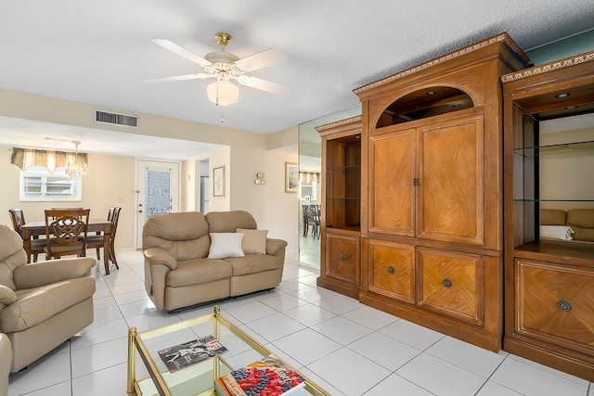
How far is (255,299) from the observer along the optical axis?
3250 mm

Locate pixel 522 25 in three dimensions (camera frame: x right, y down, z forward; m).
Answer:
(1.71, -1.30, 2.12)

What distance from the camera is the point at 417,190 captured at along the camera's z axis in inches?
104

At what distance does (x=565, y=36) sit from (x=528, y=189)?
1.25m

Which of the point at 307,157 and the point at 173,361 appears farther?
the point at 307,157

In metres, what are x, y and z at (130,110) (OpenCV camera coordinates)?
(-2.49, -1.30, 4.18)

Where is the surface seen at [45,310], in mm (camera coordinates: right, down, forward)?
(-1674, 749, 1870)

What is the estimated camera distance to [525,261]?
6.82ft

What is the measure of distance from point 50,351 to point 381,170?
318 cm

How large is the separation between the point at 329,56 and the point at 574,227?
2.47 m

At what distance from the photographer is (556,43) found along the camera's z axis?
2.33 meters

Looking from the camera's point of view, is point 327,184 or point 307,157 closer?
point 327,184

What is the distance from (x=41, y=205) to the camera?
219 inches

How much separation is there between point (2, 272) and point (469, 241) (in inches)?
143

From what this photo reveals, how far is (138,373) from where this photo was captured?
5.87 ft

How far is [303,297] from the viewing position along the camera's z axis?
10.9 ft

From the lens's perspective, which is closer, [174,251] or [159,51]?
[159,51]

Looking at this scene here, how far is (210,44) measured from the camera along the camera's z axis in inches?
95.6

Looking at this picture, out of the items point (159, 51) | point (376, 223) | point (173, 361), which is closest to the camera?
point (173, 361)

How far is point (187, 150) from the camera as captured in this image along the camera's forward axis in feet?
18.9

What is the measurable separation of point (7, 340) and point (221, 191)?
4.24 m

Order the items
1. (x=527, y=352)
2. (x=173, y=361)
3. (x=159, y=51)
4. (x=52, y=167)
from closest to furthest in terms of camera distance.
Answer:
(x=173, y=361), (x=527, y=352), (x=159, y=51), (x=52, y=167)

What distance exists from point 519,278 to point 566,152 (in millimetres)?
1070
